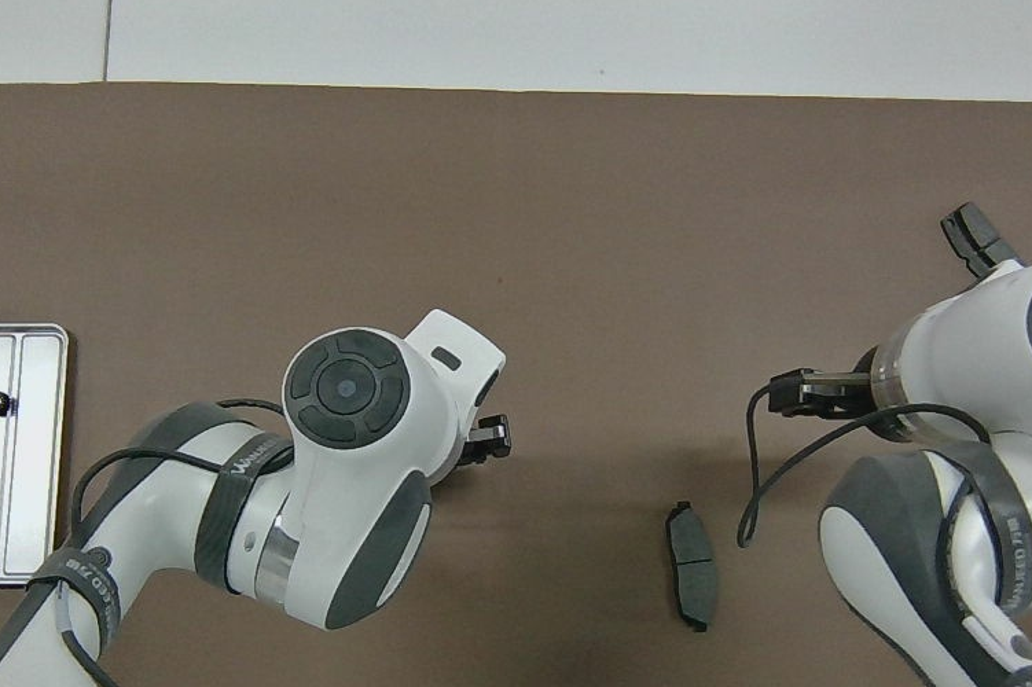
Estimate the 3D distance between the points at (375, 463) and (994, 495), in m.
0.325
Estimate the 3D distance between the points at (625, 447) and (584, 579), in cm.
12.9
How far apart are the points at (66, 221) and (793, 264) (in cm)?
70.0
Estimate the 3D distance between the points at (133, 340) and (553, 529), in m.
0.433
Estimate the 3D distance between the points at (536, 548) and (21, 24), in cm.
73.2
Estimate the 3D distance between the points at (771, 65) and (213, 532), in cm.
73.1
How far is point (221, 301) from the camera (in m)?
0.896
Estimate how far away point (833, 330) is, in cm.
89.7
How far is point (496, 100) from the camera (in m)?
0.931
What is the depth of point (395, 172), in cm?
92.0
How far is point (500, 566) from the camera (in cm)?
86.3
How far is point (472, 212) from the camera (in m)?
0.916
